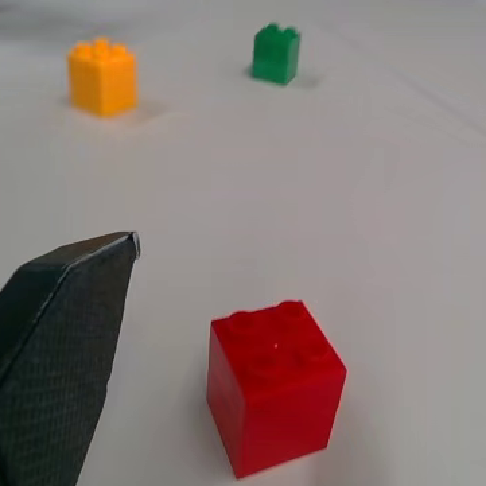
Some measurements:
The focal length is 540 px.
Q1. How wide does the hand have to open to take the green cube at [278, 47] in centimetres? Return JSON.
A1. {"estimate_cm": 3}

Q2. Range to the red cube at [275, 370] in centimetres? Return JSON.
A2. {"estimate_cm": 14}

